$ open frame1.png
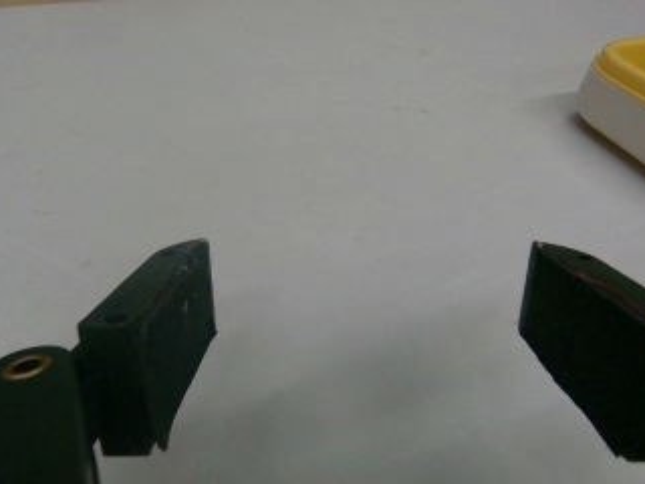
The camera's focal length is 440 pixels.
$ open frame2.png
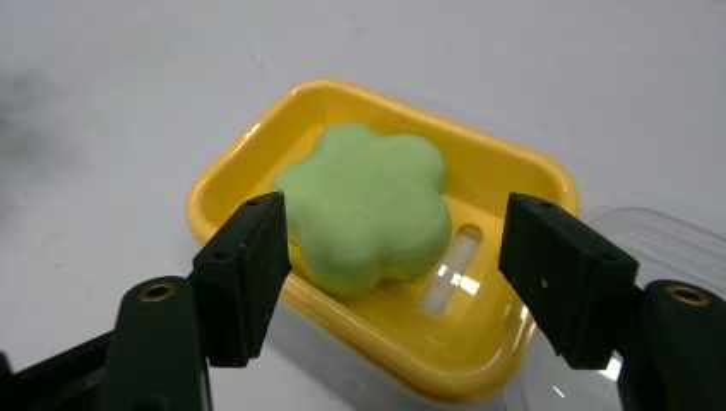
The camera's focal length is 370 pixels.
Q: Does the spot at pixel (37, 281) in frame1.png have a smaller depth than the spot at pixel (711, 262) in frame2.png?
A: Nope.
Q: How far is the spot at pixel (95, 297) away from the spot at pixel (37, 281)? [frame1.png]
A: 1 inch.
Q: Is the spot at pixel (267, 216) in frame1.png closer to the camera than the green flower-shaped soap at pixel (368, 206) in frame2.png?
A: Nope.
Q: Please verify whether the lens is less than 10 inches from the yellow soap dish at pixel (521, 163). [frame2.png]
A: Yep.
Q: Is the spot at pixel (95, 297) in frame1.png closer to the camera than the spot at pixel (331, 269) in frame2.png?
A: Nope.
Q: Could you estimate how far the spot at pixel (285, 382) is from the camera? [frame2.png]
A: 5 inches.
